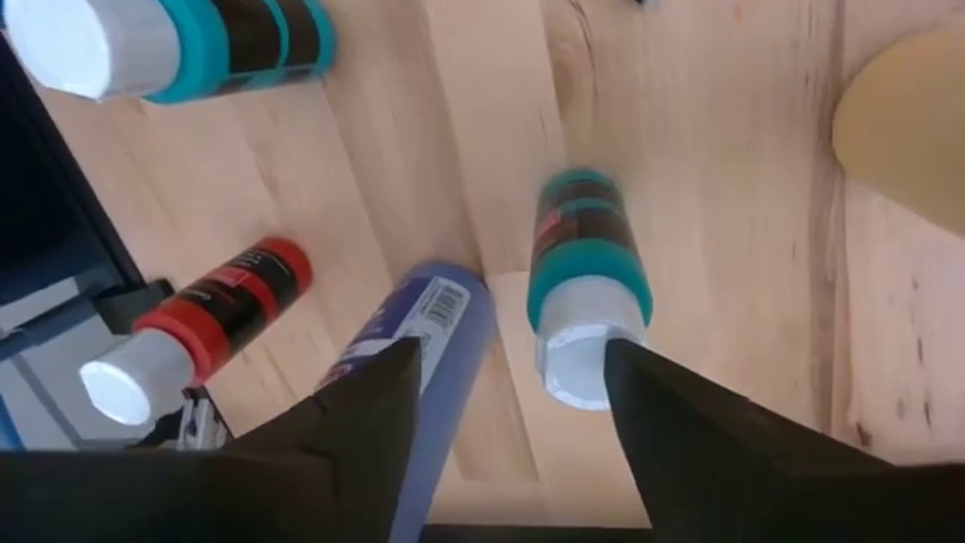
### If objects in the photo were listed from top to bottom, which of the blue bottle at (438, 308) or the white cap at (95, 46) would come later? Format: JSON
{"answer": "the blue bottle"}

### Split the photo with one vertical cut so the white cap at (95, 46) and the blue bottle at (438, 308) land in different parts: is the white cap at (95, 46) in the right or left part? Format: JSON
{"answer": "left"}

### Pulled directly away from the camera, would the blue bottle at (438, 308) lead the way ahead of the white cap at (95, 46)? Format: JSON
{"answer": "yes"}

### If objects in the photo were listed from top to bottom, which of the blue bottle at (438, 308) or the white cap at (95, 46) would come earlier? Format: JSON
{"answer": "the white cap"}

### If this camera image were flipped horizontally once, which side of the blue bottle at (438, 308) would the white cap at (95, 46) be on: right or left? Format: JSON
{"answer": "right"}

